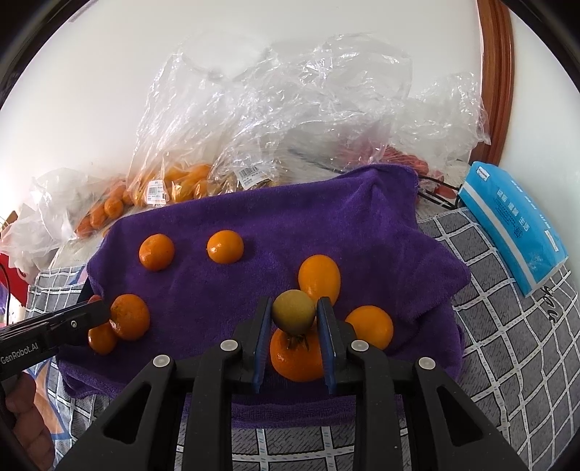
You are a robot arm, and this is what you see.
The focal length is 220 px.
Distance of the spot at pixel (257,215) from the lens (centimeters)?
~24 centimetres.

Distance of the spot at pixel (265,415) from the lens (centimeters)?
~9 centimetres.

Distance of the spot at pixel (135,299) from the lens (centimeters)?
~15 centimetres.

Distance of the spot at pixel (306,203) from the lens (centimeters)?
~23 centimetres.

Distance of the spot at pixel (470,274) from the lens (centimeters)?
~12 centimetres.

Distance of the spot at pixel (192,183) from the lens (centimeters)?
~28 centimetres.

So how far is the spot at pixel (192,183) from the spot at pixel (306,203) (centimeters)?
~17 centimetres.

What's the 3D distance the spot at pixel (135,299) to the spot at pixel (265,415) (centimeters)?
~14 centimetres.

